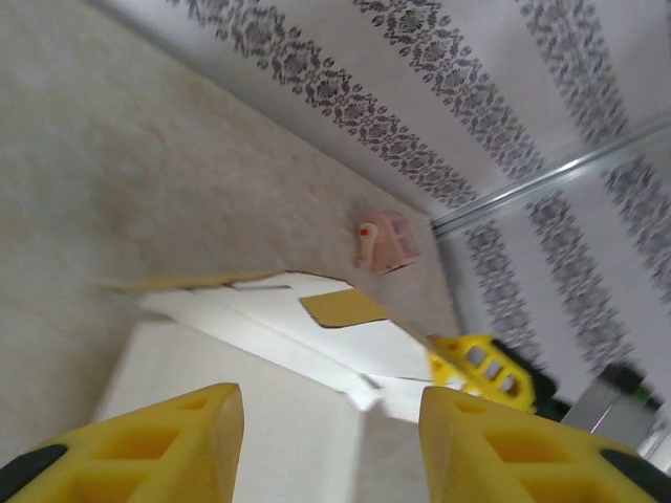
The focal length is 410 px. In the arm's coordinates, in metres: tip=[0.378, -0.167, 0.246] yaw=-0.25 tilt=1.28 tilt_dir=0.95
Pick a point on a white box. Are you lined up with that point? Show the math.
White box: pixel (252, 398)
Going straight down, the gripper lands: left of the picture
Offset right in the picture ≈ 0.163 m
Offset up in the picture ≈ 0.086 m
Picture right, in the arm's axes = (cos(yaw), sin(yaw)) = (cos(-0.25), sin(-0.25)) = (0.969, -0.247)
Picture up, in the arm's axes = (-sin(yaw), cos(yaw)) = (0.247, 0.969)
Move = offset right × picture right + offset up × picture up = 0.163 × (0.969, -0.247) + 0.086 × (0.247, 0.969) = (0.179, 0.043) m
Target = tip + move = (0.378, -0.167) + (0.179, 0.043) = (0.557, -0.124) m
Length of the move = √(0.179² + 0.043²) = 0.184 m
Lined up (within 0.02 m)? 0.184 ≥ 0.02, so no
